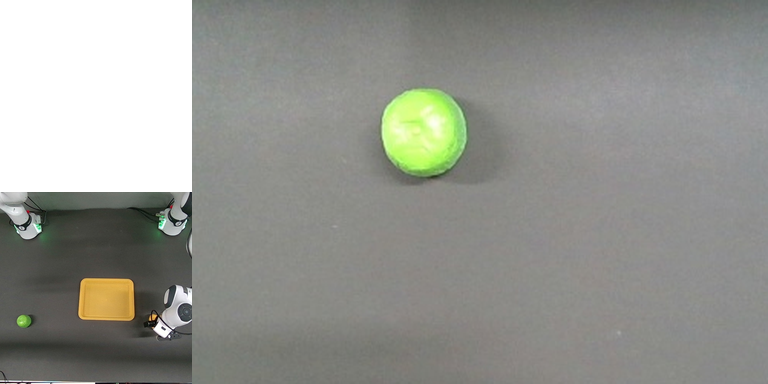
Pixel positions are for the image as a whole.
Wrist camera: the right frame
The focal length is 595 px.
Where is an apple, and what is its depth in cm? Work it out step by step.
Pixel: (425, 132)
Endpoints: (424, 87), (424, 177)
Size in pixels = 177 − 87 = 90 px
Physical size ≈ 7.3 cm
Depth = focal length × physical size ÷ size in pixels = 595 × 7.3 ÷ 90 = 48.3 cm
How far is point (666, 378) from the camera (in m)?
0.583
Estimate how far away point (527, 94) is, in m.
0.541
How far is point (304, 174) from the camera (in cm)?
56.2
